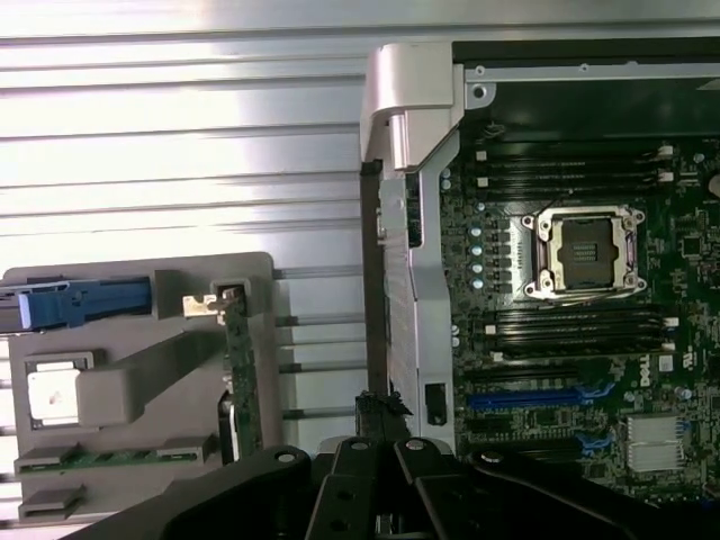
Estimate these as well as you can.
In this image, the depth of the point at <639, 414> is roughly 14.2 in.
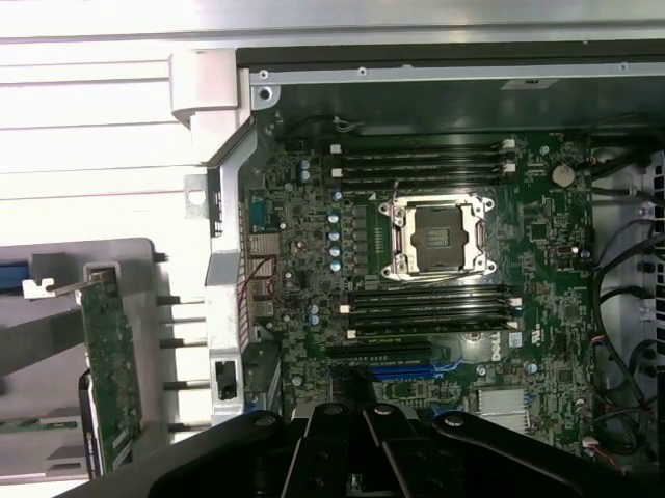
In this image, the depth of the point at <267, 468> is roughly 3.8 in.
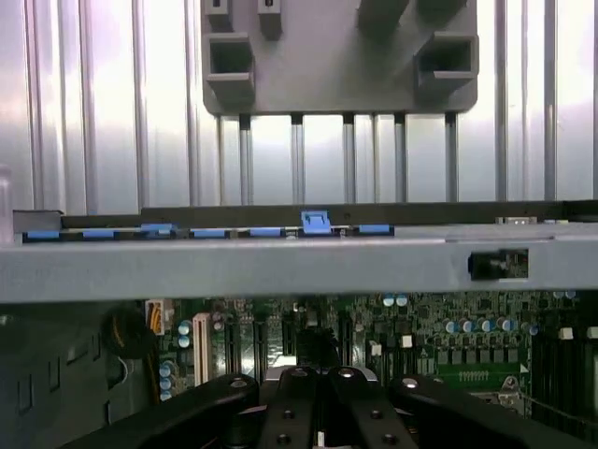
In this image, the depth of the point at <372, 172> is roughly 11.2 in.
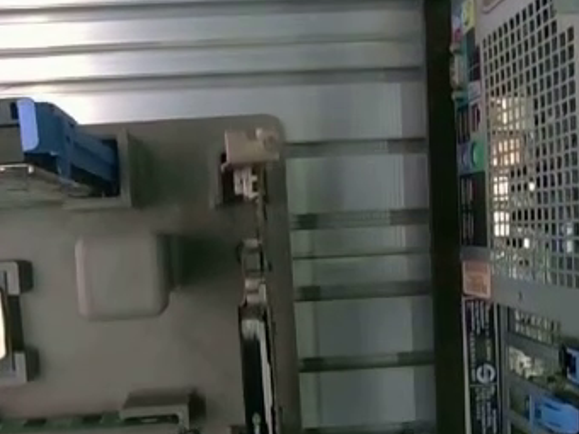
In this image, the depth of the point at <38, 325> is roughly 13.9 in.
